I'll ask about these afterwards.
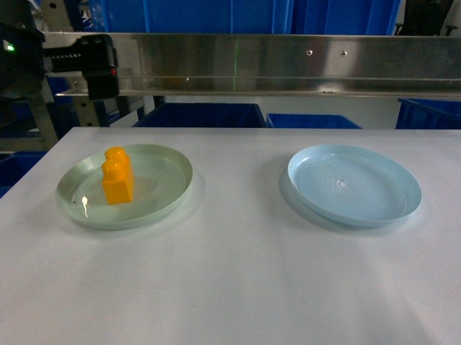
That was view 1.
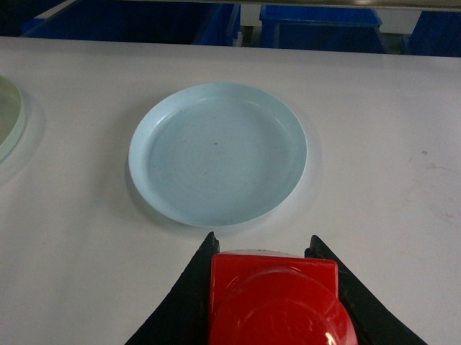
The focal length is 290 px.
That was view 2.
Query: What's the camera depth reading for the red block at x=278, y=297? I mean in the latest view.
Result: 0.063m.
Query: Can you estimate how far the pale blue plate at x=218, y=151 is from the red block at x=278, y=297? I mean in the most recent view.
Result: 0.256m.
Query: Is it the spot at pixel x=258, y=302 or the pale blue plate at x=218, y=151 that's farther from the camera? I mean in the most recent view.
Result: The pale blue plate at x=218, y=151.
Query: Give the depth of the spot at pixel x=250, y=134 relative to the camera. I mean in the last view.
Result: 0.322m.
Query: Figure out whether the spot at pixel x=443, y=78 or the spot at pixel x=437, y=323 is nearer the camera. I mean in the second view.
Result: The spot at pixel x=437, y=323.
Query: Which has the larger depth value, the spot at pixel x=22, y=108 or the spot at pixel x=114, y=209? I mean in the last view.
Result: The spot at pixel x=22, y=108.
